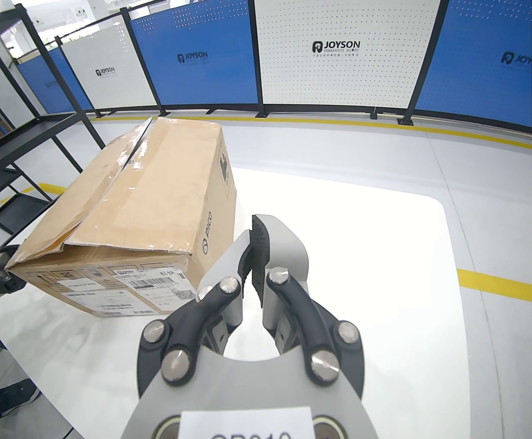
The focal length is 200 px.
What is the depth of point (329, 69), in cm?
179.7
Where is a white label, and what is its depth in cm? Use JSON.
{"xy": [292, 422], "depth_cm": 5.1}
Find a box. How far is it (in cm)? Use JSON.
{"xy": [134, 235], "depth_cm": 21.0}
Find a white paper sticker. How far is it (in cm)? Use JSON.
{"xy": [109, 302], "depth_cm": 28.4}
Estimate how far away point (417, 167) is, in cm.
143.3
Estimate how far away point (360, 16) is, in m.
1.429
